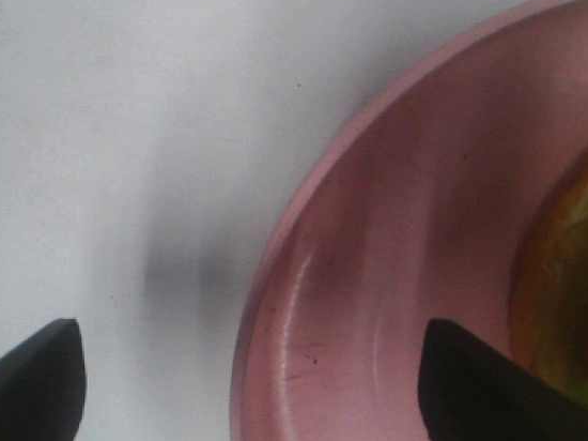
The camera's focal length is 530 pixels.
Which half of the photo, right or left, would you crop off to get rid of the part of the round pink plate at (x=389, y=305)?
right
After flipping this image so left swaps with right, is the round pink plate at (x=389, y=305) on the right or left?
left
